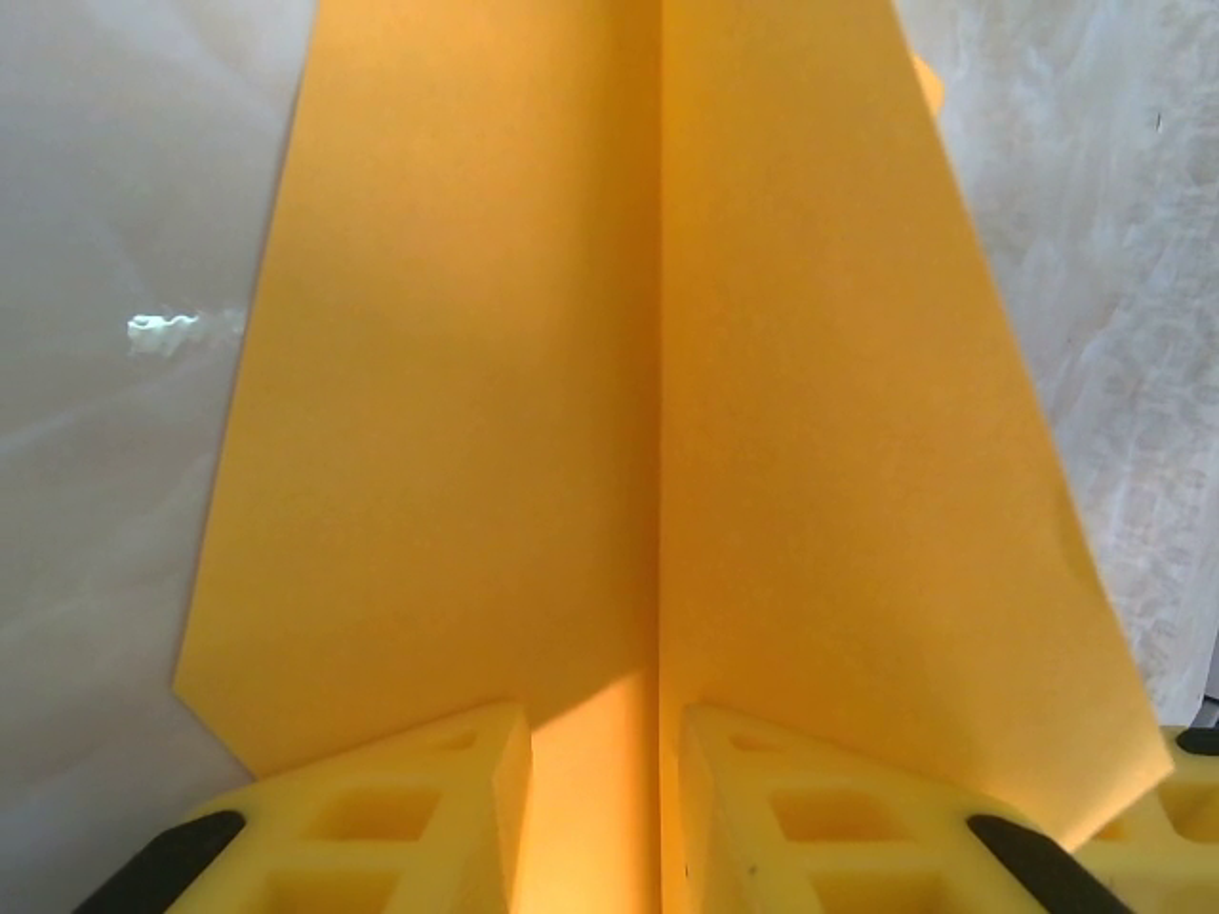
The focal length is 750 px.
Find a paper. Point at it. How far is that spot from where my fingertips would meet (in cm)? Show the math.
Where the fingertips would meet: pixel (603, 737), depth ≈ 9.4 cm
Paper: pixel (439, 541), depth ≈ 8.0 cm
Ahead = object depth − fingertip depth = 8.0 − 9.4 = -1.4 cm
Right of the fingertips ≈ -1.8 cm
Down from the fingertips ≈ -2.6 cm
Total distance = √(ahead² + right² + down²) = √((-1.4)² + (-1.8)² + (-2.6)²) = 3.5 cm
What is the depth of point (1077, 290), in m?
0.19
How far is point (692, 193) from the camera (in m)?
0.09
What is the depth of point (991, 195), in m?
0.15
